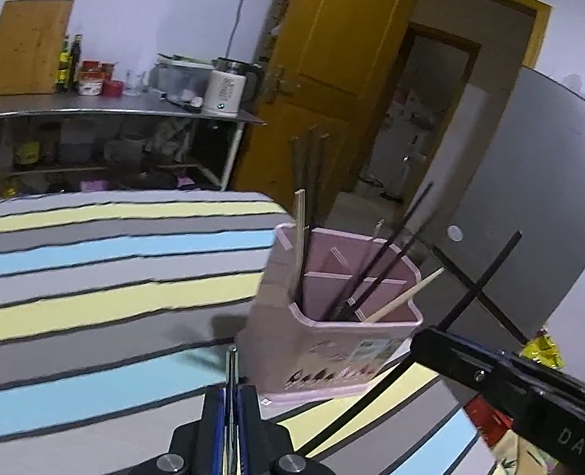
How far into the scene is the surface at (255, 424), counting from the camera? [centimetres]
8.6
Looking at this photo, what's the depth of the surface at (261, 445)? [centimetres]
7.7
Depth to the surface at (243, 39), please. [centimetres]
159.2
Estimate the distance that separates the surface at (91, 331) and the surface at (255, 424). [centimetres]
27.3
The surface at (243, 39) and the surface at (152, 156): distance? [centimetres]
79.8
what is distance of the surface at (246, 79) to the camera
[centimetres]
127.0
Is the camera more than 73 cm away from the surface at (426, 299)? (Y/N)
Y.
